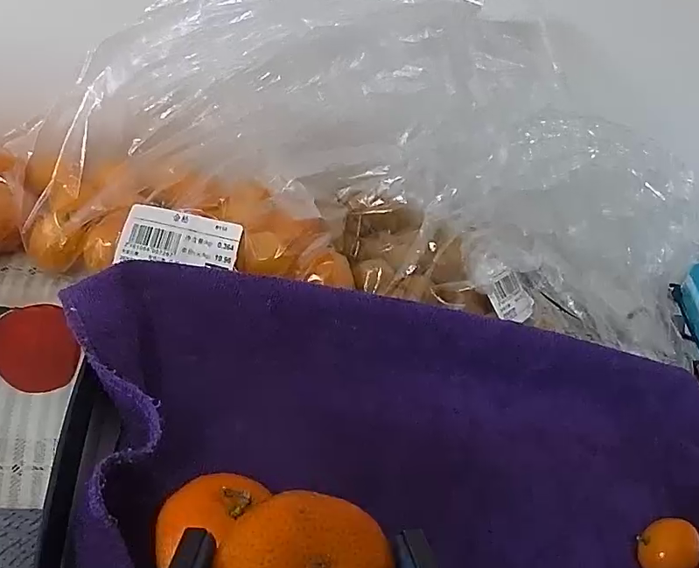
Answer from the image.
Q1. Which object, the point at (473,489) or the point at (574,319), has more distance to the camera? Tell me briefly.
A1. The farther one is the point at (574,319).

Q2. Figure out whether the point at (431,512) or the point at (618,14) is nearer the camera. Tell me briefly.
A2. The point at (431,512) is nearer.

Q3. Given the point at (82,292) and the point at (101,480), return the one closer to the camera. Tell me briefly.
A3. The point at (101,480) is closer to the camera.

